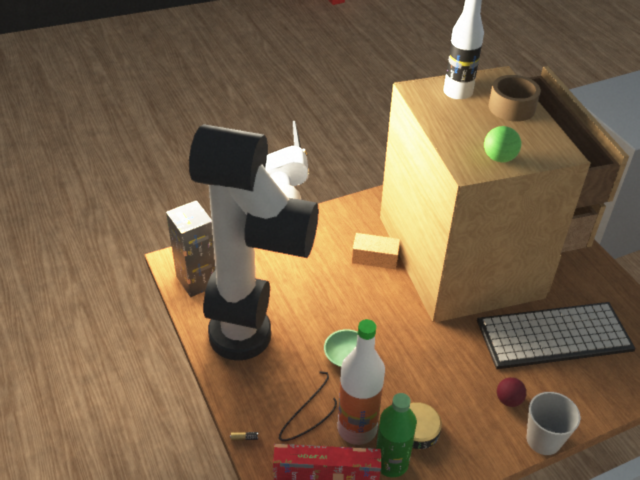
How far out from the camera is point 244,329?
1.587m

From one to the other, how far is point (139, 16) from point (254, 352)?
10.811 feet

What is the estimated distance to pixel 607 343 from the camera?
64.72 inches

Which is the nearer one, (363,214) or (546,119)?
(546,119)

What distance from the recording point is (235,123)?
3.723 metres

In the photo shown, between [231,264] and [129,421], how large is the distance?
1305 millimetres

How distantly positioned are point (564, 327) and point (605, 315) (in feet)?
0.343

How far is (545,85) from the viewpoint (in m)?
1.728

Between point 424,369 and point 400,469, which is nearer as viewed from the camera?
point 400,469

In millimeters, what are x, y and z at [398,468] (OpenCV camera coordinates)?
(140, 408, 1413)

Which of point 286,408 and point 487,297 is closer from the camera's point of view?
point 286,408

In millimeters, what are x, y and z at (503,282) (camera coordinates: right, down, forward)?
(386, 89, 1667)

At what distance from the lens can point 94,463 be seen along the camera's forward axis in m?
2.448

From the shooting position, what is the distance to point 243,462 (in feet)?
4.755

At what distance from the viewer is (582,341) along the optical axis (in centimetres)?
164.6

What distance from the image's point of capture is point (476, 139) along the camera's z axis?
5.023 ft

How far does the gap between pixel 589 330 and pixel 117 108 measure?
2.744 m

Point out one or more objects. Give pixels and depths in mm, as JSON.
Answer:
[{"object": "bottle", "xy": [396, 436], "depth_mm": 1339}]
